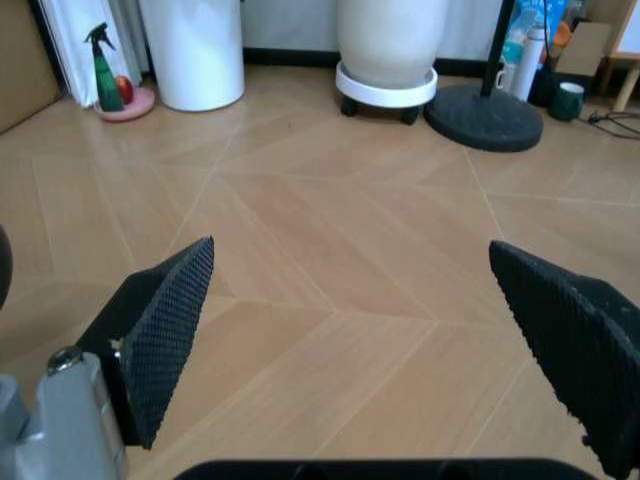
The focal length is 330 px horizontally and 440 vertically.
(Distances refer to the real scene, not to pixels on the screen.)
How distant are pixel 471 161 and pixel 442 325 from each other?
57.8 cm

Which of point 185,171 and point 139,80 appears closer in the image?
point 185,171

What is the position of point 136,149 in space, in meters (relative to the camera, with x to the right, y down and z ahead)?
(-0.599, -0.228, 1.064)

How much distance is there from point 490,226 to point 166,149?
99.4 centimetres

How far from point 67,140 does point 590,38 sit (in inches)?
75.02

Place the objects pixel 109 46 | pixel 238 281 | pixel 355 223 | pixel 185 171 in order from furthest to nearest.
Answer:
pixel 109 46
pixel 185 171
pixel 355 223
pixel 238 281

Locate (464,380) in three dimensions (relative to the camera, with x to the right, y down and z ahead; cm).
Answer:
(25.7, 18.3, 57.1)

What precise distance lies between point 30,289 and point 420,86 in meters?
1.200

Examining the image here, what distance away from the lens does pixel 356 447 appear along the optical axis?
49.5 centimetres

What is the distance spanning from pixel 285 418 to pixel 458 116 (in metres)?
1.011

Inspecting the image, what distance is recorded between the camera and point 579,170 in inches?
40.89

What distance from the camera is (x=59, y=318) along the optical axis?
2.080 ft

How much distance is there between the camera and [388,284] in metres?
0.709

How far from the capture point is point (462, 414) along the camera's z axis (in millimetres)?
533

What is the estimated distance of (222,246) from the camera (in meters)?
0.773

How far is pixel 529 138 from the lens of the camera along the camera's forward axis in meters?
1.094

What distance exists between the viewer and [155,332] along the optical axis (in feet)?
0.255

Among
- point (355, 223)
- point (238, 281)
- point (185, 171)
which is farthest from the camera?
point (185, 171)

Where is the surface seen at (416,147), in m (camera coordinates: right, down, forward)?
(0.335, -0.241, 1.108)

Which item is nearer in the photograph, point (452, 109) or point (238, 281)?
point (238, 281)

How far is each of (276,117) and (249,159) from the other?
0.874 ft

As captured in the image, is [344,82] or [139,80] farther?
[139,80]

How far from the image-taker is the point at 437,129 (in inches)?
46.51
